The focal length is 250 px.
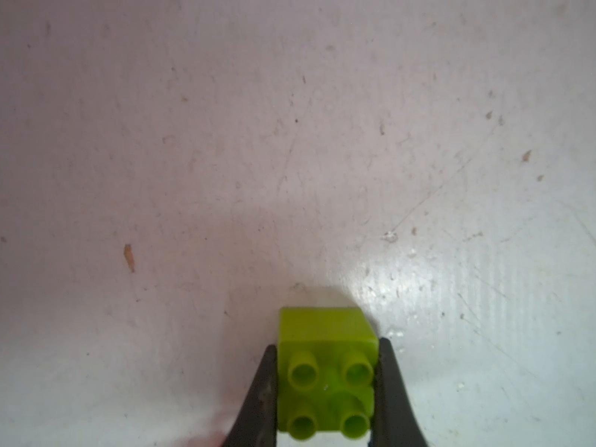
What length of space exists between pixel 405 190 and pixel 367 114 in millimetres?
28

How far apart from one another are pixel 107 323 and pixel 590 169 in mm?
183

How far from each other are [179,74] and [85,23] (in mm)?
31

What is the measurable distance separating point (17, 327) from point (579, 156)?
21.1cm

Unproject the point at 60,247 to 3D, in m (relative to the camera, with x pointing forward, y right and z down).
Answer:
(0.089, -0.084, 0.008)

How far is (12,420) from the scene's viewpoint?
0.326 feet

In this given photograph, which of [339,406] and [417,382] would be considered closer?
[339,406]

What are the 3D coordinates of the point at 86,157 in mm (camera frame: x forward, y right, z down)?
(84, -71, -21)

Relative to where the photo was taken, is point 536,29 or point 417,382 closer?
point 536,29

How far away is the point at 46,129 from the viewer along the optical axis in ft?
0.268

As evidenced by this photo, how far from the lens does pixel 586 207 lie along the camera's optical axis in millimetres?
91

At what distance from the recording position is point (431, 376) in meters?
0.102

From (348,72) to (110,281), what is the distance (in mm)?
108

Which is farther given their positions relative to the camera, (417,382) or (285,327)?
(417,382)

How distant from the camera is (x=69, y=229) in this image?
0.287 feet

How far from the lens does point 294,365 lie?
73 mm

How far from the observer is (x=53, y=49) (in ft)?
0.256

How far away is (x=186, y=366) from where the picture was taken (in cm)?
9.8

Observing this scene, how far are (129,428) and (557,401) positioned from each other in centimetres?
17.6

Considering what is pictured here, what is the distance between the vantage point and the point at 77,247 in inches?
3.49

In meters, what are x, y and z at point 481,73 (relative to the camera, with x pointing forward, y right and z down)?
(0.082, 0.061, -0.046)
